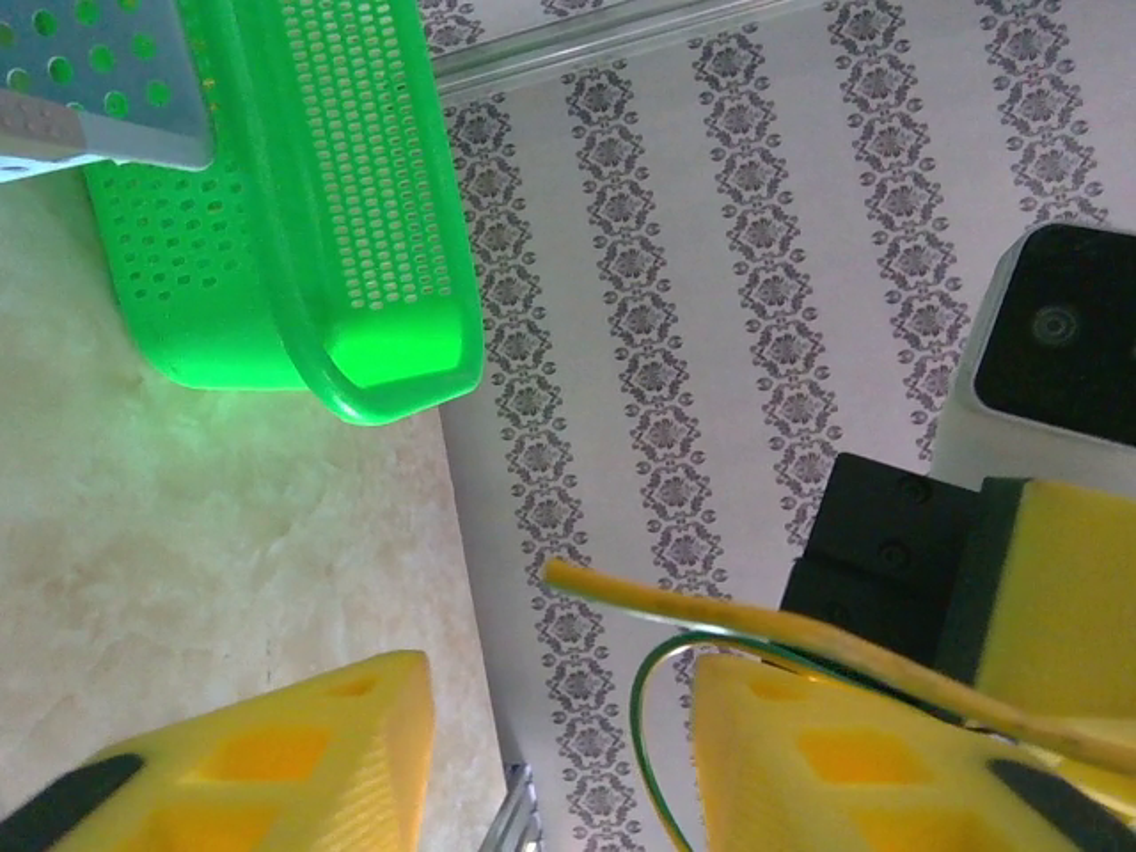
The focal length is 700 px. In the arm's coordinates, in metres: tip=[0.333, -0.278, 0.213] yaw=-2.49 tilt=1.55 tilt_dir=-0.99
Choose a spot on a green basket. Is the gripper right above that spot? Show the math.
Green basket: pixel (313, 258)
Going straight down, the gripper lands at: (562, 686)
Offset right in the picture ~ 0.014 m (measured parallel to the ground, though from here the point appears left of the landing spot)
Offset up in the picture ~ 0.389 m
Picture right, in the arm's axes = (cos(yaw), sin(yaw)) = (cos(-2.49), sin(-2.49)) = (-0.795, -0.606)
Picture up, in the arm's axes = (-sin(yaw), cos(yaw)) = (0.606, -0.795)
Move = offset right * picture right + offset up * picture up = 0.014 * (-0.795, -0.606) + 0.389 * (0.606, -0.795) = (0.225, -0.318) m
Goal = tip + move = (0.333, -0.278) + (0.225, -0.318) = (0.558, -0.596) m
Distance to move = sqrt(0.225**2 + (-0.318)**2) = 0.390 m
Lined up (within 0.02 m)? 0.390 >= 0.02, so no
